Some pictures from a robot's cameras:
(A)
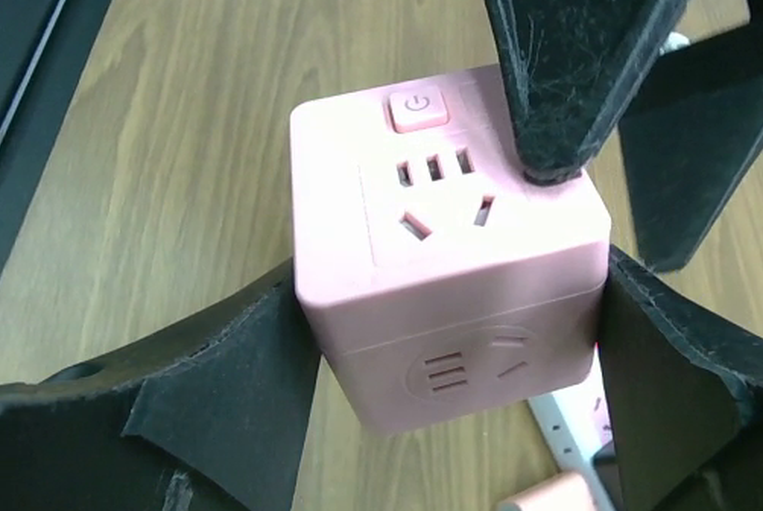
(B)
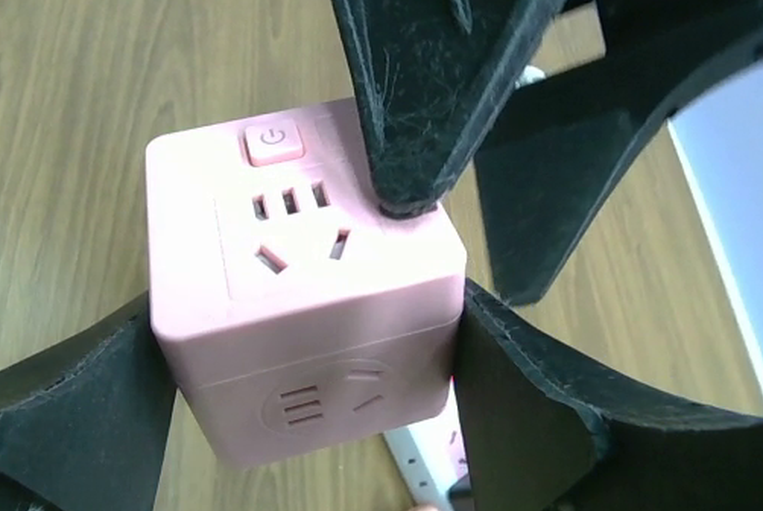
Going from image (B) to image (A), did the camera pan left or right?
left
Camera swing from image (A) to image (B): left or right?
right
